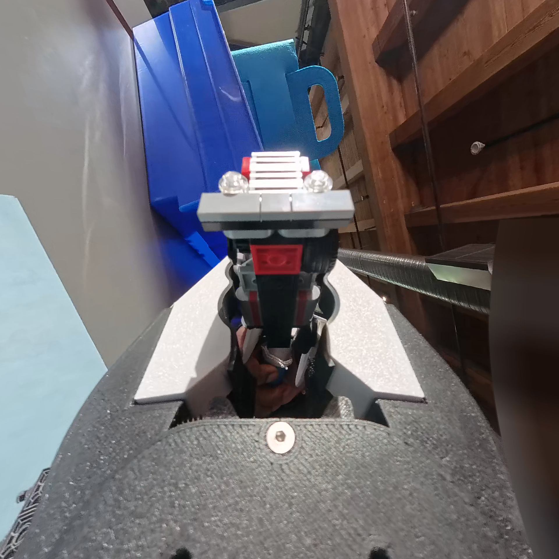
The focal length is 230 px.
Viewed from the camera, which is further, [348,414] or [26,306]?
[26,306]

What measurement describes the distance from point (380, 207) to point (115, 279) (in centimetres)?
419.7

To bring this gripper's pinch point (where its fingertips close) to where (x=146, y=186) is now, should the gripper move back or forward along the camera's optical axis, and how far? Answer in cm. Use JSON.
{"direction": "forward", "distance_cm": 4.5}

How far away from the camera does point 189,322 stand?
3.35 inches

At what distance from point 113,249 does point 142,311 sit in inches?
1.55

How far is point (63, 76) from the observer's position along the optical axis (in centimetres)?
13.3

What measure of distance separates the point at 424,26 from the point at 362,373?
443.4cm

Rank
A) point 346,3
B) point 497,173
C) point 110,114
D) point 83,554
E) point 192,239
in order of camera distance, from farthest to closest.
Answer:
point 346,3 → point 497,173 → point 192,239 → point 110,114 → point 83,554

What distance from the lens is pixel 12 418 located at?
6.7 cm

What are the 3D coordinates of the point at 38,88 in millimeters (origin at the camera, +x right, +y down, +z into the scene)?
(-115, -91, 112)

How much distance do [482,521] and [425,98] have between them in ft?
14.060

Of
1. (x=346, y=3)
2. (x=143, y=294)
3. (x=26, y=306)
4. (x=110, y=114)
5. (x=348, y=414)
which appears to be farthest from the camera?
(x=346, y=3)

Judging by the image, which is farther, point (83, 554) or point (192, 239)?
point (192, 239)

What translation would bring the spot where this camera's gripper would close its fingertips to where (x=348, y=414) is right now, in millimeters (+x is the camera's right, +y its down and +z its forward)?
(17, 49, -95)

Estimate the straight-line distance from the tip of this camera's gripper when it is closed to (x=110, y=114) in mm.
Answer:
166

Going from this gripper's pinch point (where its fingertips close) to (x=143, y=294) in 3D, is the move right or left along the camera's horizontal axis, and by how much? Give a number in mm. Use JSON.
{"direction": "left", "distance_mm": 86}

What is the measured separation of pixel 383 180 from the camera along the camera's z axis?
146.05 inches

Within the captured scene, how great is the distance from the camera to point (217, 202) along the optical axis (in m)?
0.068

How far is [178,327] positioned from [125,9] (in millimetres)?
423

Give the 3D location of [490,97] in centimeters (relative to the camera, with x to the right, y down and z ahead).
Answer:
(209.1, -180.2, 232.5)

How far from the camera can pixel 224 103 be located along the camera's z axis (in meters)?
0.208

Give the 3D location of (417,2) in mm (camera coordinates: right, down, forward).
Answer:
(1512, -3046, 2578)

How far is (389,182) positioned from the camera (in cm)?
372.2

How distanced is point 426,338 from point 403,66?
420.0 cm

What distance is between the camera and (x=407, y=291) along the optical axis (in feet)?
13.101

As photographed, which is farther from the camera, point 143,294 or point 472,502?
point 143,294

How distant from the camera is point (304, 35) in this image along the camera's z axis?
469.3cm
